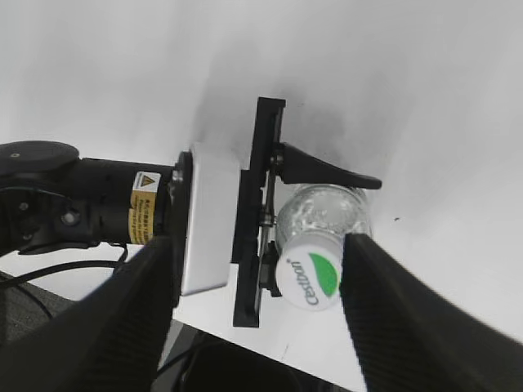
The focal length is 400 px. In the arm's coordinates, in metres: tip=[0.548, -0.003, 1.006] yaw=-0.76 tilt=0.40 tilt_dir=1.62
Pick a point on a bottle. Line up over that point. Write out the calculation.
Bottle: pixel (322, 215)
Spot straight below the gripper: (317, 190)
Gap right in the image ≈ 0.005 m
Gap up in the image ≈ -0.012 m
Image right, in the arm's axes = (cos(yaw), sin(yaw)) = (cos(-0.76), sin(-0.76)) = (0.725, -0.689)
Image up, in the arm's axes = (-sin(yaw), cos(yaw)) = (0.689, 0.725)
Move = gap right × image right + gap up × image up = 0.005 × (0.725, -0.689) + (-0.012) × (0.689, 0.725) = (-0.005, -0.012) m
Target = tip + move = (0.548, -0.003) + (-0.005, -0.012) = (0.543, -0.015) m
Length of the move = √((-0.005)² + (-0.012)²) = 0.013 m
Lined up already (within 0.02 m)? 0.013 < 0.02, so yes
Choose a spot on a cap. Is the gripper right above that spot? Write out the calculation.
Cap: pixel (310, 280)
Spot straight below the gripper: (317, 190)
Gap right in the image ≈ 0.007 m
Gap up in the image ≈ -0.026 m
Image right, in the arm's axes = (cos(yaw), sin(yaw)) = (cos(-0.76), sin(-0.76)) = (0.725, -0.689)
Image up, in the arm's axes = (-sin(yaw), cos(yaw)) = (0.689, 0.725)
Move = gap right × image right + gap up × image up = 0.007 × (0.725, -0.689) + (-0.026) × (0.689, 0.725) = (-0.013, -0.024) m
Target = tip + move = (0.548, -0.003) + (-0.013, -0.024) = (0.535, -0.027) m
Length of the move = √((-0.013)² + (-0.024)²) = 0.027 m
Lined up (within 0.02 m)? 0.027 ≥ 0.02, so no
